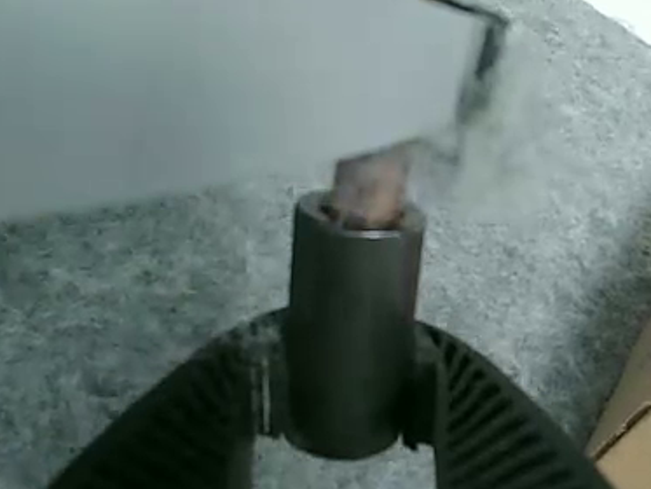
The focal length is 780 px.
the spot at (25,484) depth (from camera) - 19.5 centimeters
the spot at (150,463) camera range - 9.2 centimeters
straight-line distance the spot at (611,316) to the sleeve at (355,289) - 20.2 centimeters
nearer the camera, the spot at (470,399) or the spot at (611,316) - The spot at (470,399)
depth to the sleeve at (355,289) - 10.7 centimeters
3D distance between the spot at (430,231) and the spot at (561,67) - 16.7 centimeters
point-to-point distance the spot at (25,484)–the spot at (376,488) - 8.6 centimeters
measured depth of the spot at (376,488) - 21.5 centimeters
